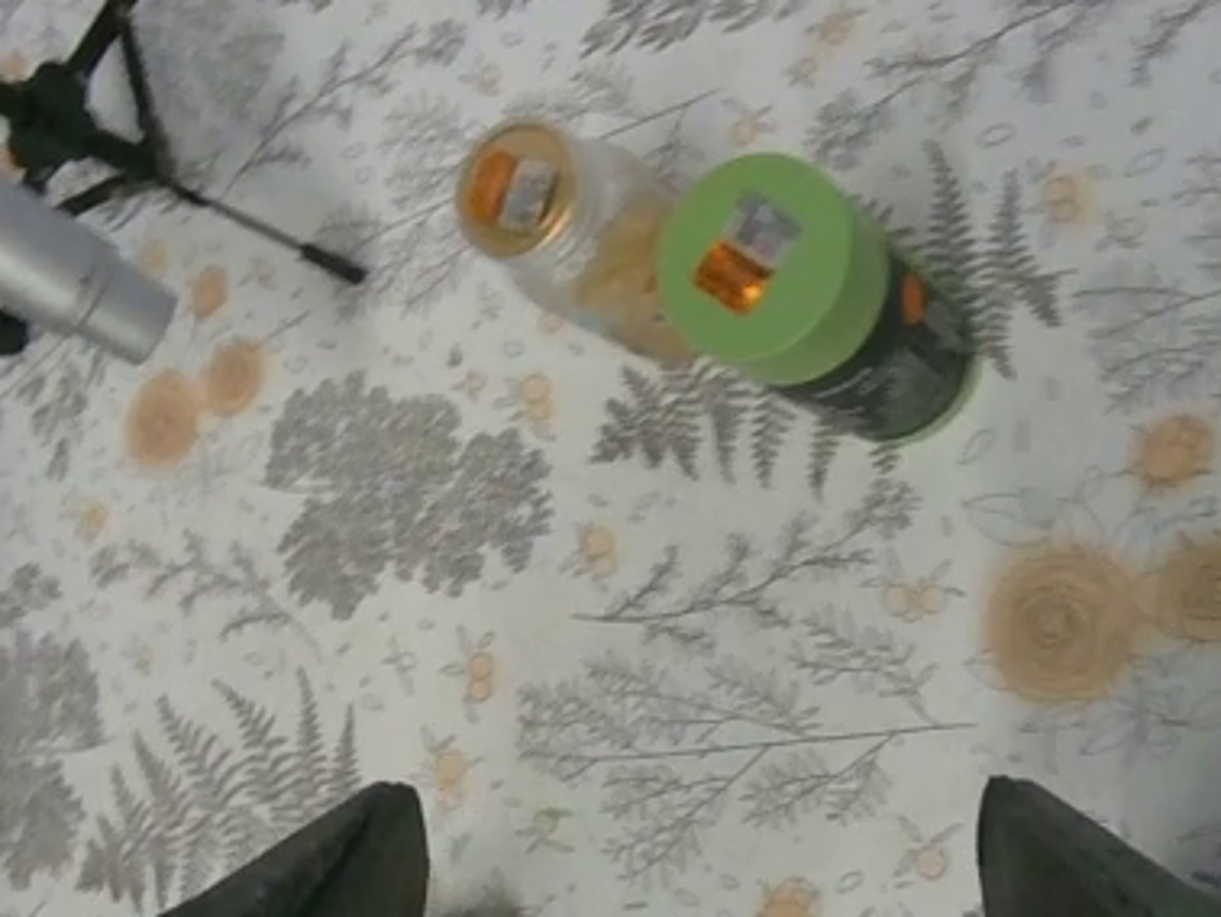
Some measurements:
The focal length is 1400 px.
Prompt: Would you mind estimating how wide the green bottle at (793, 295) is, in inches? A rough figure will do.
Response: 2 inches

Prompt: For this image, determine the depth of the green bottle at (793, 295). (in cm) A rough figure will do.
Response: 32 centimeters

